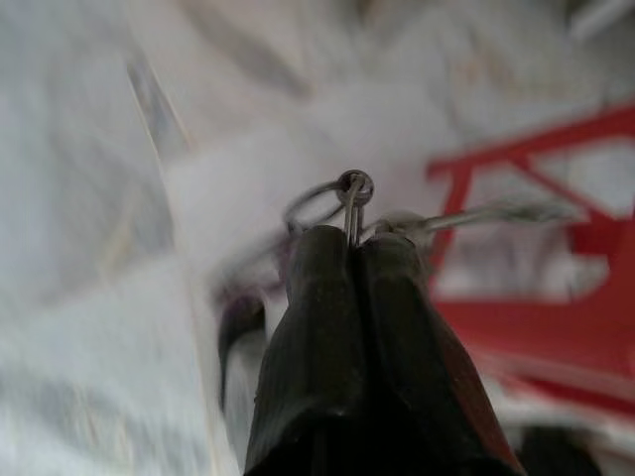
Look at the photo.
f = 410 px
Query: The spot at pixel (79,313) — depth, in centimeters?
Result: about 57.3 cm
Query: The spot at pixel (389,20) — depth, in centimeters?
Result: about 77.6 cm
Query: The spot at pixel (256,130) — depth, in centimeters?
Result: about 65.8 cm
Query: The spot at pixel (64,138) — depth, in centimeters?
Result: about 59.2 cm
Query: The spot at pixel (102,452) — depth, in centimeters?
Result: about 56.3 cm
